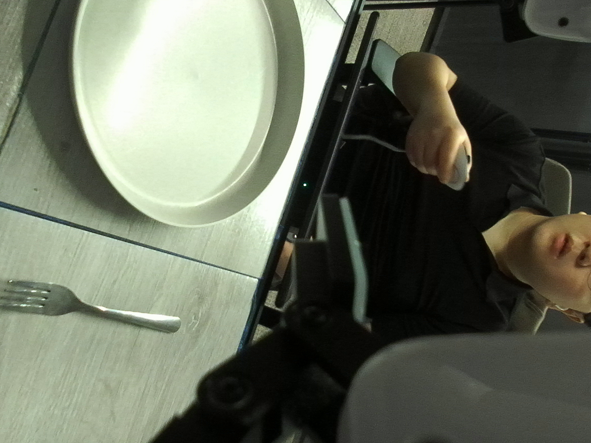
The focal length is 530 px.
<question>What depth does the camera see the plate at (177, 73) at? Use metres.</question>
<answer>0.435m.</answer>
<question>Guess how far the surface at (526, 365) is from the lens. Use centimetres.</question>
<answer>7.7cm.</answer>
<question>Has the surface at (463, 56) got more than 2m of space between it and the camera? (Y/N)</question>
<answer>Y.</answer>
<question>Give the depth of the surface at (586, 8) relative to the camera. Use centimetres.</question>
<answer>34.6cm.</answer>
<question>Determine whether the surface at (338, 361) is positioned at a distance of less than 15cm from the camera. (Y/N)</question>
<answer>Y.</answer>
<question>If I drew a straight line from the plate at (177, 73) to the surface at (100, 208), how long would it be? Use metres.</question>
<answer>0.129m.</answer>
